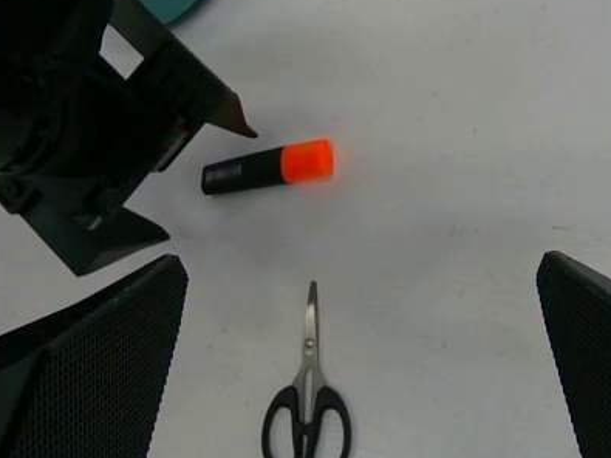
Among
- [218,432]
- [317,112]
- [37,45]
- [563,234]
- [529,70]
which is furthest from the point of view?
[317,112]

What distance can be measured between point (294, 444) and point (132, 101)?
21.9cm

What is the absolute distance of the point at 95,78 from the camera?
303mm

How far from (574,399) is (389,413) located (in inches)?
9.53

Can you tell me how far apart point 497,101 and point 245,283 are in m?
0.208

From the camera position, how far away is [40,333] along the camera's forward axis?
0.332ft

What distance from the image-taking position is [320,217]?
412 millimetres

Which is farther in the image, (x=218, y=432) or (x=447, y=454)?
(x=218, y=432)

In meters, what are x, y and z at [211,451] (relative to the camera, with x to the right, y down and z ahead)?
(-0.059, 0.142, 0.408)

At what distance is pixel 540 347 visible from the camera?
321mm

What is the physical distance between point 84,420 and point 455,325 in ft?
0.899

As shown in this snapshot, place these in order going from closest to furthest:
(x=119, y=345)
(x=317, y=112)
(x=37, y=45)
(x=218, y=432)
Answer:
(x=119, y=345), (x=37, y=45), (x=218, y=432), (x=317, y=112)

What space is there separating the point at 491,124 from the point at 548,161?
0.145 ft

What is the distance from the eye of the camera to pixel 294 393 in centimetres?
38.4

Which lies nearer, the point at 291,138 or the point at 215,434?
the point at 215,434

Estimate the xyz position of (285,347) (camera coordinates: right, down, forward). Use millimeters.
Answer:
(-12, 75, 400)

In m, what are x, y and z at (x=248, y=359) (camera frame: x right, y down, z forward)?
(-0.037, 0.085, 0.411)

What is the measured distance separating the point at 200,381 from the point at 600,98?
12.36 inches

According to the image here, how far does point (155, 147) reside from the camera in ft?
1.062

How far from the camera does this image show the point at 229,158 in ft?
1.528

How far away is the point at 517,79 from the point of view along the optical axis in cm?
36.5

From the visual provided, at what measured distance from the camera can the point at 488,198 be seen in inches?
14.02

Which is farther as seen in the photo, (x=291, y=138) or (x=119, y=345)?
(x=291, y=138)
